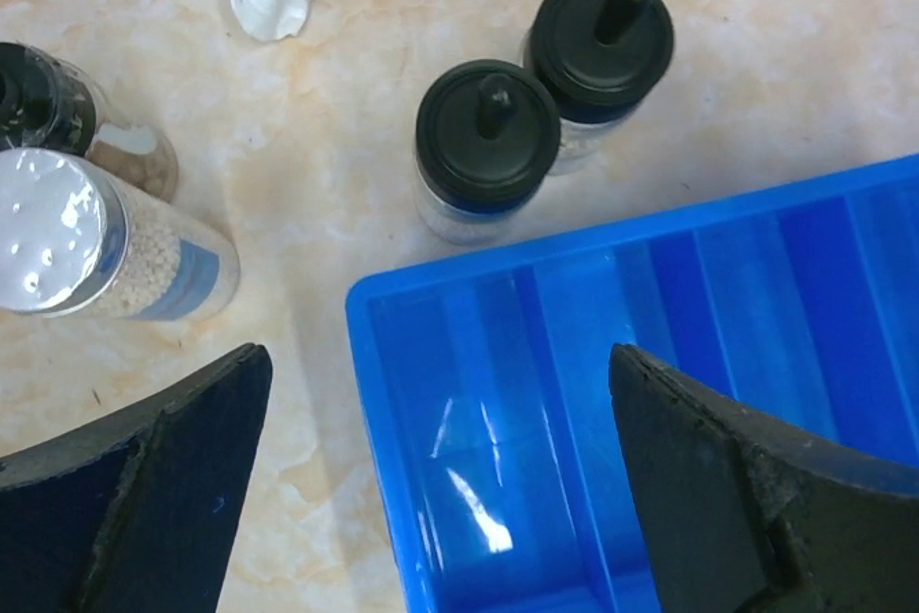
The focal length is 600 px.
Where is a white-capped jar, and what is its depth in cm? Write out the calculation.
Pixel: (65, 245)
Edge pixels: (87, 314), (93, 165)
Size in the image = sqrt((93 - 87)**2 + (314 - 165)**2) = 149 px
Actual size ~ 5.4 cm
Depth = focal length * actual size / size in the image = 600 * 5.4 / 149 = 21.7 cm
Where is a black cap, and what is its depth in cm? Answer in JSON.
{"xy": [489, 121], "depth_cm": 22.5}
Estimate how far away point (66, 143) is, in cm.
25.2
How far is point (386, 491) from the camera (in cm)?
25.8
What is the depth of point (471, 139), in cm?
24.4
